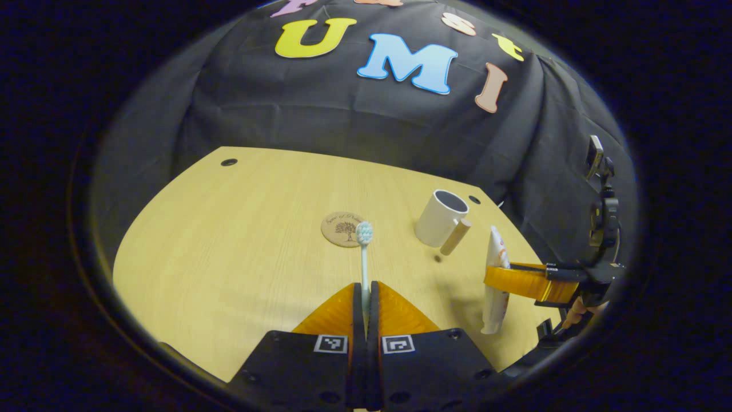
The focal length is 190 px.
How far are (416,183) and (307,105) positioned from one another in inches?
22.17

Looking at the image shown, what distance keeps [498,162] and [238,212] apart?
1.059 m

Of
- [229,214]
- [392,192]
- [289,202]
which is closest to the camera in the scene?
[229,214]

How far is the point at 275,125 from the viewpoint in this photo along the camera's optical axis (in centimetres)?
64.0

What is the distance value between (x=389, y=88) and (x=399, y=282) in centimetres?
77.3

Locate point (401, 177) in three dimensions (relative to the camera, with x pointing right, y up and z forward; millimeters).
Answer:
(125, 133, 623)

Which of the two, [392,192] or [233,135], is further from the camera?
[233,135]

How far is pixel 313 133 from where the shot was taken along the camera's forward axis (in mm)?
689

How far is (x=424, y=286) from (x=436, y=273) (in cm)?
4.3

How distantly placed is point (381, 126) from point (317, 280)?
27.72 inches

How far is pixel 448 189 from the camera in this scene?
24.93 inches

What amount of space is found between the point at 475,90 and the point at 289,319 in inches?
39.38

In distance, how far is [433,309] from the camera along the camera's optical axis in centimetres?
22.7

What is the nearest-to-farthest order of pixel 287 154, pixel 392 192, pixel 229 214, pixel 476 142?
1. pixel 229 214
2. pixel 392 192
3. pixel 287 154
4. pixel 476 142

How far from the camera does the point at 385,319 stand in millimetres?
90

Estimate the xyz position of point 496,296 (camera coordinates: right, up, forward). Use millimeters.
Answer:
(153, -114, 151)

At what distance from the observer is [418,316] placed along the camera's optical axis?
0.090 meters

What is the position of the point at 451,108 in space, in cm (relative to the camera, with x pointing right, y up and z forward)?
(37.5, 50.9, 62.5)

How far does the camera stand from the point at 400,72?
0.540 m

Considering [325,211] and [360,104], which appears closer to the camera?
[325,211]

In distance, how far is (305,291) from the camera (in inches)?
8.50

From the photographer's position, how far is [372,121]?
2.234 ft

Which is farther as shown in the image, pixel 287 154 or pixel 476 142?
pixel 476 142
